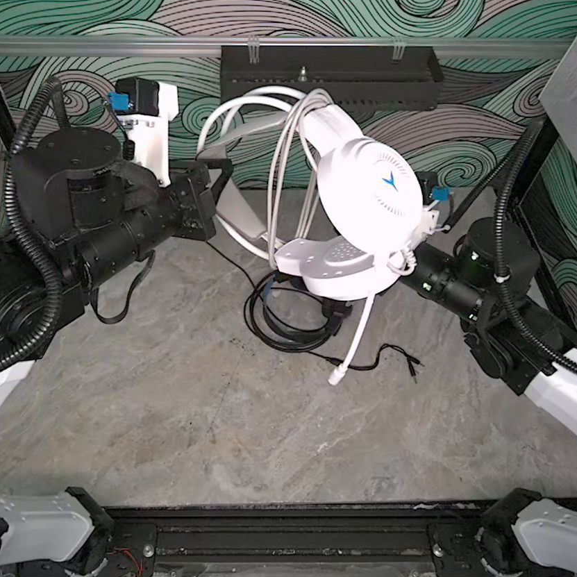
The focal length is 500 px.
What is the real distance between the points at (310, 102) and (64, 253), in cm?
22.3
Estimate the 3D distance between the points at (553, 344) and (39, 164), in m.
0.50
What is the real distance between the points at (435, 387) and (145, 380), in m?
0.53
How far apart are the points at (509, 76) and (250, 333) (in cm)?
75.9
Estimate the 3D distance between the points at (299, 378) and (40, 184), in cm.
71.4
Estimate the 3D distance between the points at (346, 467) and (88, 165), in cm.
70.8
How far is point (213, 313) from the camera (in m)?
1.03
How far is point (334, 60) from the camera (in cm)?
97.9
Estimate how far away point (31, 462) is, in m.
0.83
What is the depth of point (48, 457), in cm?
84.0
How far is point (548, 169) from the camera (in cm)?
117.3
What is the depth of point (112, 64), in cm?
103.7
